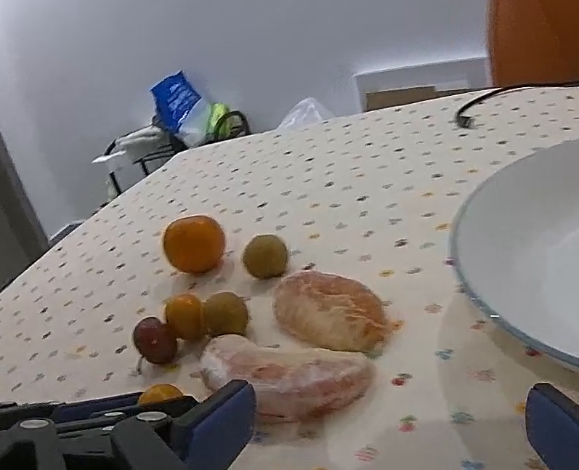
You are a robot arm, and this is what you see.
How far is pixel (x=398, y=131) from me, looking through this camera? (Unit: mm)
507 millimeters
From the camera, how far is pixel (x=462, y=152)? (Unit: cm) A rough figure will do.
41 centimeters
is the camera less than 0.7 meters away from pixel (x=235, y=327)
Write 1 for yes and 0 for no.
1
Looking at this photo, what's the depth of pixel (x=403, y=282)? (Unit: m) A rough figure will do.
0.28 meters
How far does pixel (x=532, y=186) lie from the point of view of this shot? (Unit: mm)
266 millimeters
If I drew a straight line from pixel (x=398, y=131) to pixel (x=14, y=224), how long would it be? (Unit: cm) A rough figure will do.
275 centimeters
